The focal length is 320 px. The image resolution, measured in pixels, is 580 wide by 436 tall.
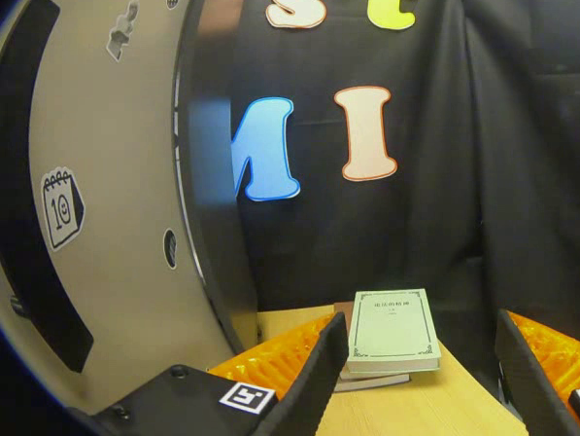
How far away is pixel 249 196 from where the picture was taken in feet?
2.837

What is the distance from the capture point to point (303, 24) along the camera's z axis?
2.535 feet

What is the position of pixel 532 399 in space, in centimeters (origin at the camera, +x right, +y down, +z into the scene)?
(7.0, 7.6, 6.4)

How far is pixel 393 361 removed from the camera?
1.508 ft

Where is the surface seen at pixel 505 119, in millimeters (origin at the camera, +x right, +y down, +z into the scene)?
(535, -292, 606)

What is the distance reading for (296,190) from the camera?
86.3 centimetres

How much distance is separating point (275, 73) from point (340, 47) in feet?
0.698

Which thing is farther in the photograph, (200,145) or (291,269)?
(291,269)

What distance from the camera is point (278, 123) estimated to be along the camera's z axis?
82.7 centimetres

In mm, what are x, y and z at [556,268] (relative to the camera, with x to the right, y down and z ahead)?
(673, 178, 576)

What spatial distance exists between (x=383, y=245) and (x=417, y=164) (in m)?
0.294

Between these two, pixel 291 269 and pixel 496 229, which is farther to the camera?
pixel 291 269

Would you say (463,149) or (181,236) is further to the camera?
(463,149)

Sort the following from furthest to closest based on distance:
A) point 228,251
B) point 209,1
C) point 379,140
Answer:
point 379,140, point 228,251, point 209,1

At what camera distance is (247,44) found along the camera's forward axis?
78.8 centimetres

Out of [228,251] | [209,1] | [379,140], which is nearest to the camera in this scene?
[209,1]

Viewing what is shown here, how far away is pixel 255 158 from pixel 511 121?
2.309 feet

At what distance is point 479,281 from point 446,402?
518mm

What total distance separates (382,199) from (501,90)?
497 millimetres

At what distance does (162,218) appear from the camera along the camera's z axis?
0.339m

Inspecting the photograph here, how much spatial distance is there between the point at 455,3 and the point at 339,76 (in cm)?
51.2

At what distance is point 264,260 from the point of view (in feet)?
2.960

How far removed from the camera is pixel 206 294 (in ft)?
1.387
